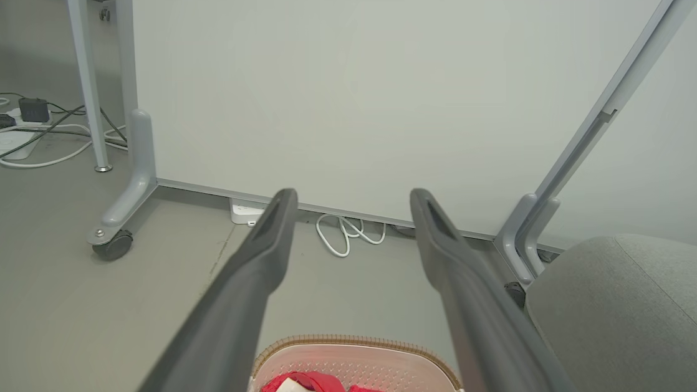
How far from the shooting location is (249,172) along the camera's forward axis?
724mm

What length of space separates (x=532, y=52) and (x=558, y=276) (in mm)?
447

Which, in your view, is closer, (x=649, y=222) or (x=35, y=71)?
(x=649, y=222)

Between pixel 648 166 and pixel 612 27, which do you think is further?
pixel 648 166

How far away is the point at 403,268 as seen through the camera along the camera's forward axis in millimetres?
801

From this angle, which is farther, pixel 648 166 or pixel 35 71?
pixel 35 71

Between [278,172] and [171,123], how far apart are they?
0.245 metres

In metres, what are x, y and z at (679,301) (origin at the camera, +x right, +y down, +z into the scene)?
(0.465, 0.151, 0.391)

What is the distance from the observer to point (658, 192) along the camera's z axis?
78.8 centimetres

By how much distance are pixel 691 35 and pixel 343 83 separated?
2.415 ft

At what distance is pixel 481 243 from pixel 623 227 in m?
0.428

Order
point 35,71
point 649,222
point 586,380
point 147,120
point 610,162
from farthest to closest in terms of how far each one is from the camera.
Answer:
point 35,71
point 649,222
point 610,162
point 147,120
point 586,380

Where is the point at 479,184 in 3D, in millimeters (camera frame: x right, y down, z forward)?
(337, -31, 762)

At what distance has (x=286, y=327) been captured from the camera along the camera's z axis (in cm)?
60.2

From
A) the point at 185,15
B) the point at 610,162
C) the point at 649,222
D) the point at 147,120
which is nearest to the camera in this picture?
the point at 185,15

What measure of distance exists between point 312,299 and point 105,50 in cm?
151.9

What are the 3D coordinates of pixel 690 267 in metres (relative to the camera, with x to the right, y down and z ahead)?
(0.542, 0.116, 0.437)

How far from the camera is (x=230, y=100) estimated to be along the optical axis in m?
0.619

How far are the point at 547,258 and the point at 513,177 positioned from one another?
0.350 metres

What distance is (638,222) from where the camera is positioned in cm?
85.5

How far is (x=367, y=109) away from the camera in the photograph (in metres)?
0.636

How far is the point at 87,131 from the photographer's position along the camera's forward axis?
92.2cm

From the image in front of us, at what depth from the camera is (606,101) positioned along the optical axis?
63.6cm
